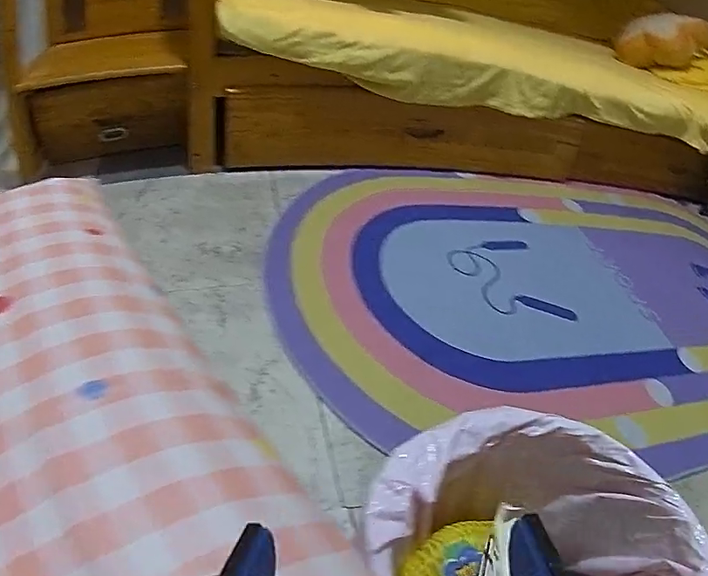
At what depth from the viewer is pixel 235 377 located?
767 mm

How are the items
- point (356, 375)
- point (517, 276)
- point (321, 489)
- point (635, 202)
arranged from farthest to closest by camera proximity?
point (635, 202)
point (517, 276)
point (356, 375)
point (321, 489)

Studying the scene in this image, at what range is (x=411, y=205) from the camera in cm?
121.2

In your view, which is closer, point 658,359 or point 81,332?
point 81,332

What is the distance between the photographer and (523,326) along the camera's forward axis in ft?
3.05

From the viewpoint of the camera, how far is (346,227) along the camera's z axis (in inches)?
43.74

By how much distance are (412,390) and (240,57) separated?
81.5 centimetres

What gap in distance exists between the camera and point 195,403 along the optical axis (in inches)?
8.50

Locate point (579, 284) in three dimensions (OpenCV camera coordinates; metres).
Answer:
(0.471, -0.023, 1.067)

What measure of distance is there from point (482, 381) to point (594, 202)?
2.787ft

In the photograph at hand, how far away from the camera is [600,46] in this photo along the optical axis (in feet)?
6.08

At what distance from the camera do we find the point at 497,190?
1348mm

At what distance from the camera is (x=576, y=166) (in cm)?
143.4

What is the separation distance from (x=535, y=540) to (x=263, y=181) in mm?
1204

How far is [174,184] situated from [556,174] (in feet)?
3.33

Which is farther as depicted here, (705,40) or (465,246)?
(705,40)

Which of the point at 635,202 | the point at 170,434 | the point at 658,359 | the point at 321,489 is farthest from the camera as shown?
the point at 635,202

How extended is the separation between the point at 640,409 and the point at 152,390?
84.4 cm

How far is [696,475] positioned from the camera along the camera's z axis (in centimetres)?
71.0

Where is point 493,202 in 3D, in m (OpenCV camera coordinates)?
(0.339, -0.221, 1.294)

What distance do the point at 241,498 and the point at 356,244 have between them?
89.9 cm

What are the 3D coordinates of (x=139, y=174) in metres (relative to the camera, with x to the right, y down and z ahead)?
(-0.522, -0.296, 1.232)
